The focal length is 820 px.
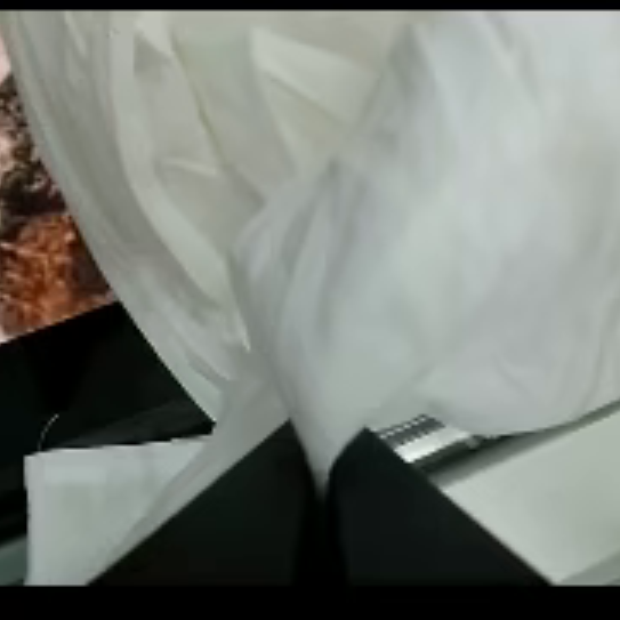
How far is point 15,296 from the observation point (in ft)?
0.86

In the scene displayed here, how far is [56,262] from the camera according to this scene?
0.866 ft

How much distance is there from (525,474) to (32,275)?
19.8 cm

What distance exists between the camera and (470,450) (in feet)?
1.04

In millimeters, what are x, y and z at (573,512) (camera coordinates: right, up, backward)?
(106, -81, -331)

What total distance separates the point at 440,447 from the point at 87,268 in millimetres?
146

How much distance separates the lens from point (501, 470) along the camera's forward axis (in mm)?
319

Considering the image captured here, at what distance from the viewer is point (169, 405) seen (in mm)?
284

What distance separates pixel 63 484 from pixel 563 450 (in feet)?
0.62

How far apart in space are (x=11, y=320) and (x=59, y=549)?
0.08 metres

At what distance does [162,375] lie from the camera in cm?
28.1

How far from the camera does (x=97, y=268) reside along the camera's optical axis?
26.8 centimetres

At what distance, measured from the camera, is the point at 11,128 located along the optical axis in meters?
0.25

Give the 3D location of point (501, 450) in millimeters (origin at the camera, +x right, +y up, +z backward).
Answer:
(74, -54, -319)

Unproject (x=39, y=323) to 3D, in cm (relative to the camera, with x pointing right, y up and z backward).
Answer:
(-8.8, -0.4, -26.7)

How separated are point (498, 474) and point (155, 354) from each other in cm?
14.0

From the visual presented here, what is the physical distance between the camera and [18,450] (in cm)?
27.5
